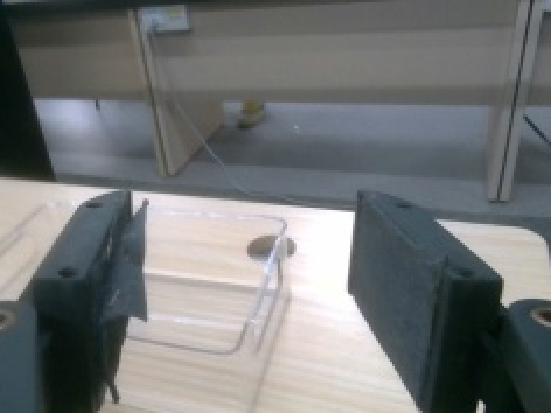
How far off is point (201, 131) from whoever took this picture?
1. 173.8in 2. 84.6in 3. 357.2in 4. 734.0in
2
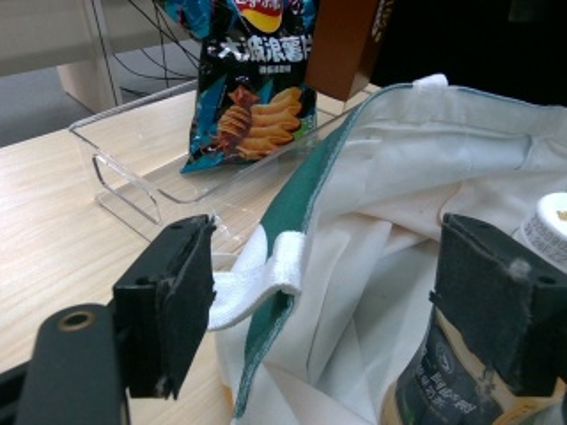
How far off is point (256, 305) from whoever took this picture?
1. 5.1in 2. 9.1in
1
